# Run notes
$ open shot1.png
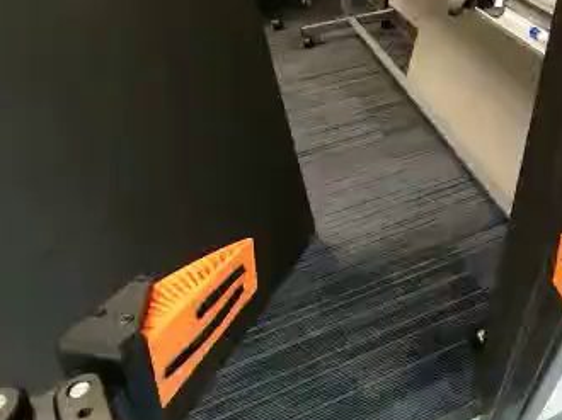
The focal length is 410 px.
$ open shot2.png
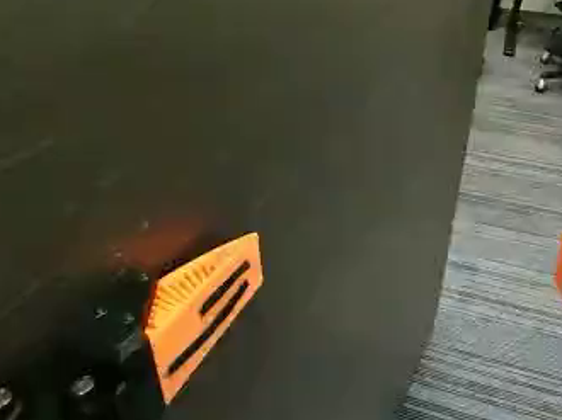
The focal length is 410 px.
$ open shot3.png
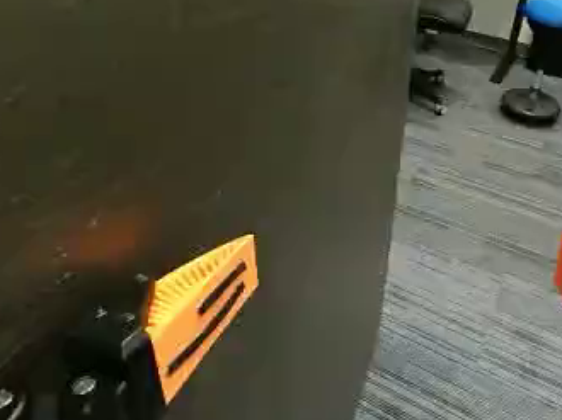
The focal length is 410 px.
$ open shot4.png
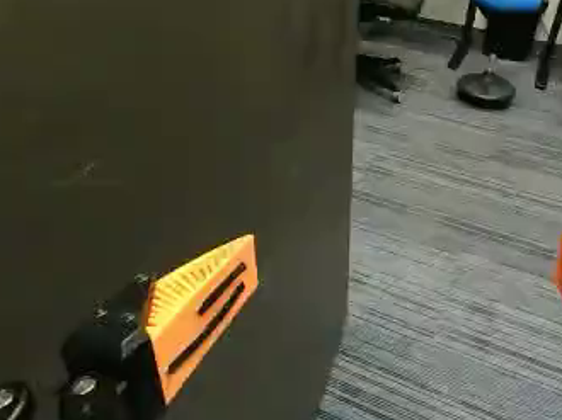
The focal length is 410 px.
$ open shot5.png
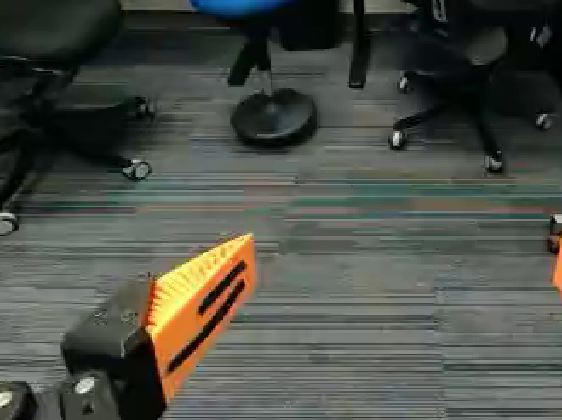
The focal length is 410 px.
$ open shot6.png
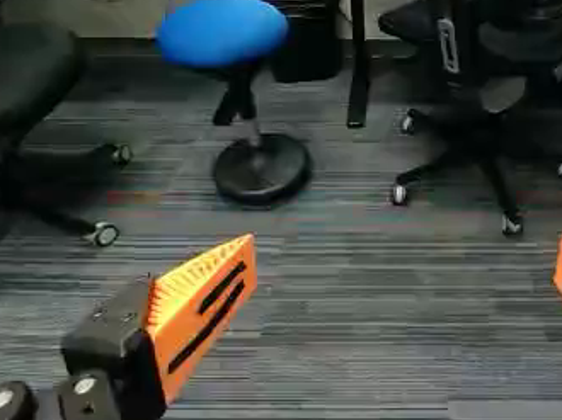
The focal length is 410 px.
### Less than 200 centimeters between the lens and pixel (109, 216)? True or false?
true

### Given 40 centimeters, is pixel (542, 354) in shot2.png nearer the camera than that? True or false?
false

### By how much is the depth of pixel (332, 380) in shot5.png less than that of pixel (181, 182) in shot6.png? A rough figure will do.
58 centimeters

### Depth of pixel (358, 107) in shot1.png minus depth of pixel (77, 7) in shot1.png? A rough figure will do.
111 centimeters

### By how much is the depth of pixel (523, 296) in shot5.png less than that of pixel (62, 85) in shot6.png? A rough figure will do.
17 centimeters

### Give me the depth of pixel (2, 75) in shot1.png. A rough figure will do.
59 centimeters

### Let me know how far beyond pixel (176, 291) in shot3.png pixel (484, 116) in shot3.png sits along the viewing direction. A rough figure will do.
173 centimeters

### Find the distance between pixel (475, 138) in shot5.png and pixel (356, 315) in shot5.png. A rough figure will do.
82 centimeters

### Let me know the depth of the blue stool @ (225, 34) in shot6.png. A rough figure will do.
99 centimeters

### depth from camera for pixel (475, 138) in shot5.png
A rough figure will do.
139 centimeters

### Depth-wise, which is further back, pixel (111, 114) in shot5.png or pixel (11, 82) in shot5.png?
pixel (111, 114) in shot5.png

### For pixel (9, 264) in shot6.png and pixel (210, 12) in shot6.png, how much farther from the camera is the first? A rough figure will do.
39 centimeters

